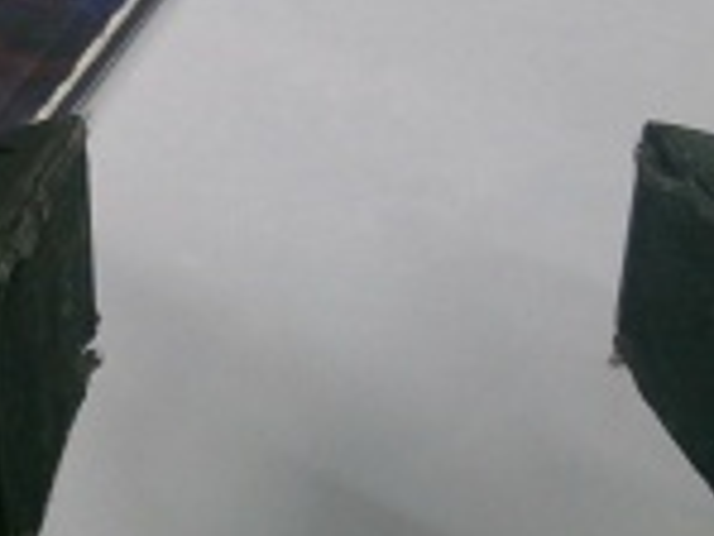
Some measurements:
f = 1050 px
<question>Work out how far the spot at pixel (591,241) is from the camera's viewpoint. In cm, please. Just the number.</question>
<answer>15.7</answer>
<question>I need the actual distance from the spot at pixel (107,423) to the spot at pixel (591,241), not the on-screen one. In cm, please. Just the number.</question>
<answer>7.4</answer>
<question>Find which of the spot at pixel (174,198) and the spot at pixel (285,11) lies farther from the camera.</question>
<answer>spot at pixel (285,11)</answer>
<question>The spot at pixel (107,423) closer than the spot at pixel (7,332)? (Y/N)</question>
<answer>N</answer>
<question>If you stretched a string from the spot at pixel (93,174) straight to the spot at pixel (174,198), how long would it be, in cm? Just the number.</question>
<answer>1.4</answer>
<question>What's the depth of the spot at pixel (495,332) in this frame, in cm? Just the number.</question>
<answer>14.8</answer>
